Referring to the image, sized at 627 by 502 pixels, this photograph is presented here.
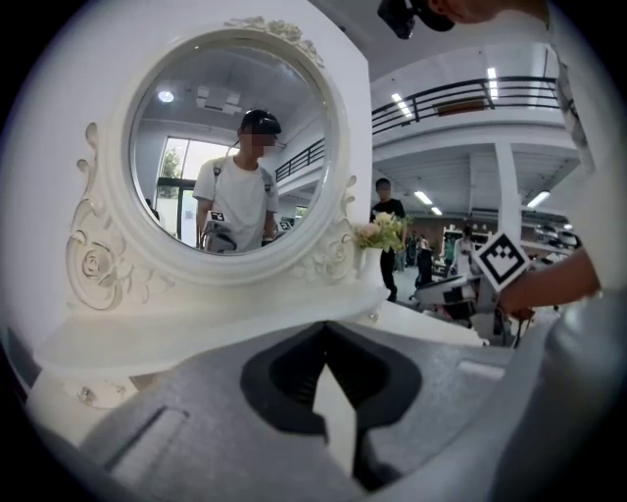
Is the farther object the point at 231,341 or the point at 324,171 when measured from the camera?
the point at 324,171

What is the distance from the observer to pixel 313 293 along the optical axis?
14.61 inches

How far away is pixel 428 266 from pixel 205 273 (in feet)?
11.992

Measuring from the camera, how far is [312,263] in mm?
367

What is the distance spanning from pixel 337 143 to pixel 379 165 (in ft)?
9.375

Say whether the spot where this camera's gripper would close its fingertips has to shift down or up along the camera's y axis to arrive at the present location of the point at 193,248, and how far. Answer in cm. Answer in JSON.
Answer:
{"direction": "up", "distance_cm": 5.5}

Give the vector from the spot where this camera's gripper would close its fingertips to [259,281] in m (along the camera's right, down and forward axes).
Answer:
(-0.129, 0.013, 0.174)

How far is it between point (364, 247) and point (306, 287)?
9.85 inches

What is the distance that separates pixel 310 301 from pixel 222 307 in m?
0.184

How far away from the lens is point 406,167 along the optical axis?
256.2 centimetres

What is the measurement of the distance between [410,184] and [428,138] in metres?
2.029

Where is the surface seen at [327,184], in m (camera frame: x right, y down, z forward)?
(0.022, -0.164, 0.359)

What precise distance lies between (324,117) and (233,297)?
513 millimetres

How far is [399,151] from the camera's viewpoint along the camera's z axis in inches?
79.80

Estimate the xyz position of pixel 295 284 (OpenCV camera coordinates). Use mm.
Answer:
(-56, 85, 346)

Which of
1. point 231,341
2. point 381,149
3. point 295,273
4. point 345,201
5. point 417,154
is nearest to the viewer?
point 231,341

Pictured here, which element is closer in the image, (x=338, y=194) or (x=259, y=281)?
(x=259, y=281)

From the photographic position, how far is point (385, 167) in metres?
2.672

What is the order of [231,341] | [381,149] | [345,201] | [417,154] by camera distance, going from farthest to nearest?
[381,149], [417,154], [345,201], [231,341]

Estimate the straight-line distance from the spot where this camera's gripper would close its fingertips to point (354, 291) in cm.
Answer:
31.7

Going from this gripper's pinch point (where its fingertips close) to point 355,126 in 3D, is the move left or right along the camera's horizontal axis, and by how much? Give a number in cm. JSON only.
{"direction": "right", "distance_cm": 12.0}

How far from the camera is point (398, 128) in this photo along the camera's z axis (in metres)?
1.910

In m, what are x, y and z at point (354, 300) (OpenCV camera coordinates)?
(0.085, 0.124, 0.342)

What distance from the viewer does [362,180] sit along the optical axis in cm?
48.9

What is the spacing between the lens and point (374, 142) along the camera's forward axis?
2.252m

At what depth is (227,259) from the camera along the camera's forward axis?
244 mm

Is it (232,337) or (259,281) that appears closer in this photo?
(232,337)
